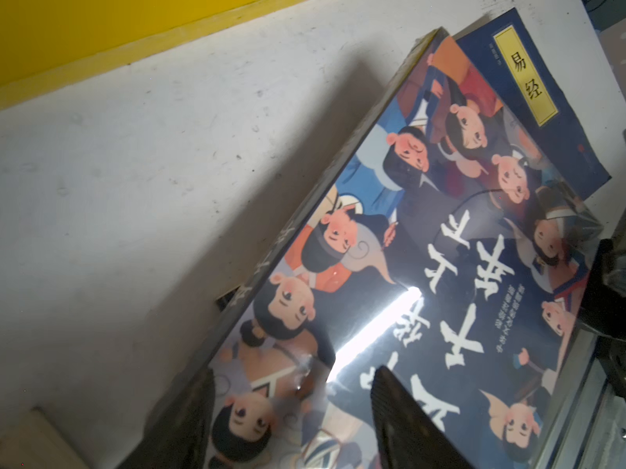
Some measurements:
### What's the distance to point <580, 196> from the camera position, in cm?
27.6

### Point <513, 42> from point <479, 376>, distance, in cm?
28.7

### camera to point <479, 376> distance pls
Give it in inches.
5.6

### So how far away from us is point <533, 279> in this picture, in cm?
16.7

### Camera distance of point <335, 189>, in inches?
4.6

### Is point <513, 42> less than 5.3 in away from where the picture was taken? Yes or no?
no

